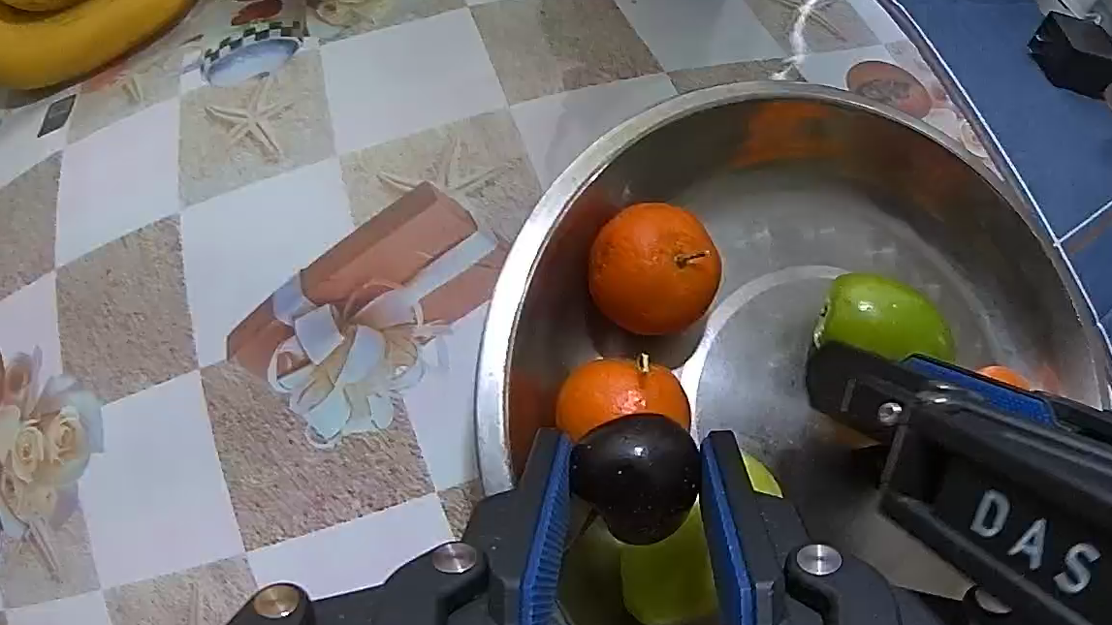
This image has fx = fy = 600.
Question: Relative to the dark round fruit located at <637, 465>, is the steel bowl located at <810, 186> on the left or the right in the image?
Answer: Right.

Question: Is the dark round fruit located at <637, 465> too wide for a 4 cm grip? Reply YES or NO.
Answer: NO.

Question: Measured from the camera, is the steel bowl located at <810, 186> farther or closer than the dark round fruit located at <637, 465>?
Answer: Farther.

